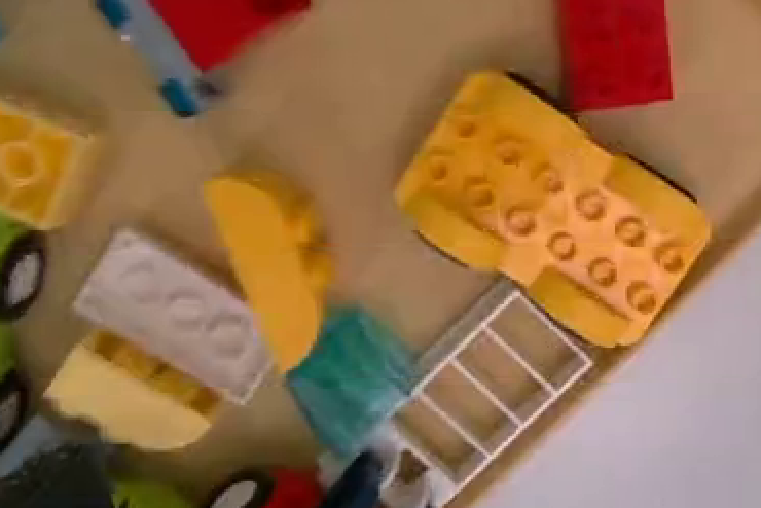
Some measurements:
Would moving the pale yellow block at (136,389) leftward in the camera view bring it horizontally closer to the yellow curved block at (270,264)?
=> no
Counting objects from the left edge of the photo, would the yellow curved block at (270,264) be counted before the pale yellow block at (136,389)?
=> no
